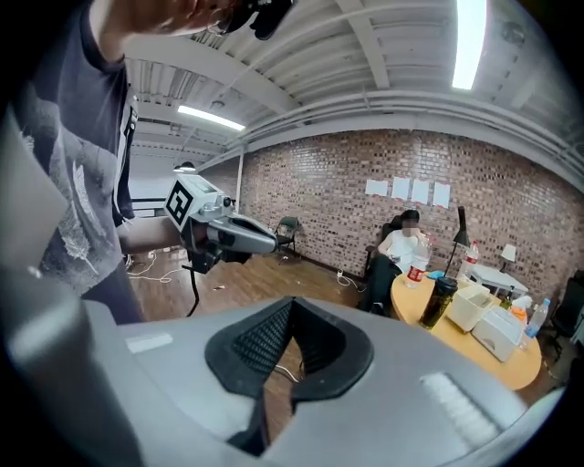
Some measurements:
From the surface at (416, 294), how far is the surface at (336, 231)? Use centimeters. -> Estimated: 164.2 cm.
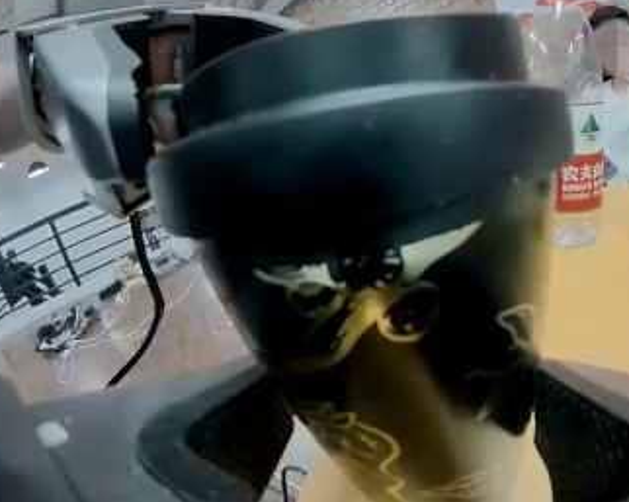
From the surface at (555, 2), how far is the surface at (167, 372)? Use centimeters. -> Estimated: 199.8 cm.
